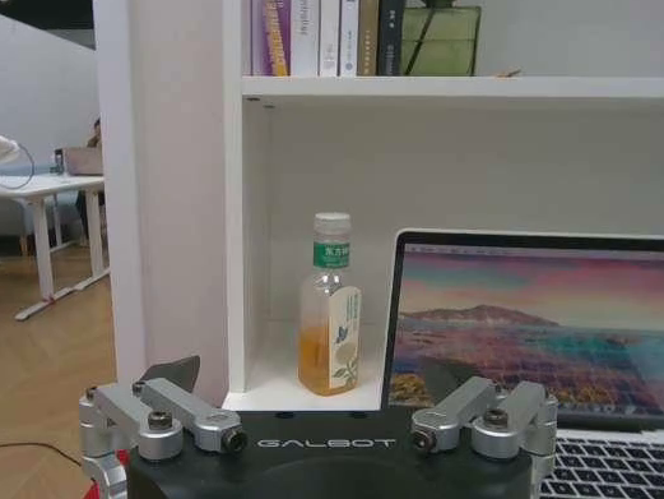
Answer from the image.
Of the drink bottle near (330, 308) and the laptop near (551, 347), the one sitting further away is the drink bottle.
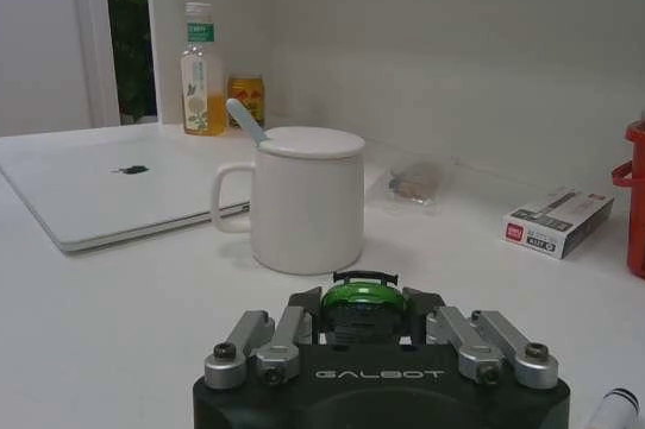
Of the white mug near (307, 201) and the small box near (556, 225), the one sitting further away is the small box.
